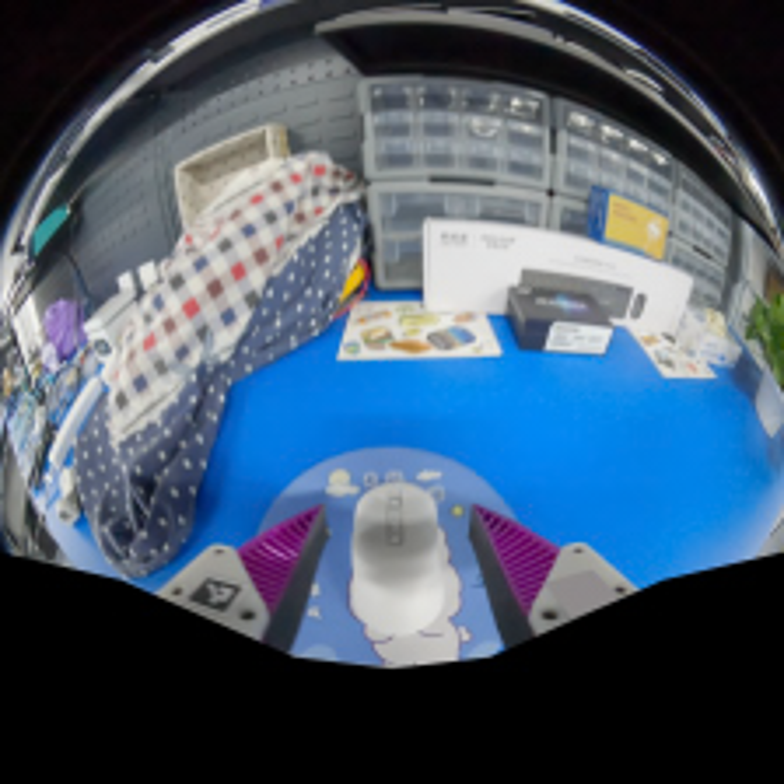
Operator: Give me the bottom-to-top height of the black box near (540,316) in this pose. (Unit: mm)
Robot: As it sits, the black box near (540,316) is 53 millimeters tall.
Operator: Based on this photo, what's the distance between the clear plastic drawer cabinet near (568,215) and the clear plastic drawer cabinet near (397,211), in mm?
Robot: Between the clear plastic drawer cabinet near (568,215) and the clear plastic drawer cabinet near (397,211), the distance is 276 millimeters.
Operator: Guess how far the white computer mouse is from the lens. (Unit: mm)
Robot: The depth of the white computer mouse is 172 millimeters.
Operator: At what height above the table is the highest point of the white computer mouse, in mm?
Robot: Measured up from the table, the highest point of the white computer mouse is at 29 millimeters.
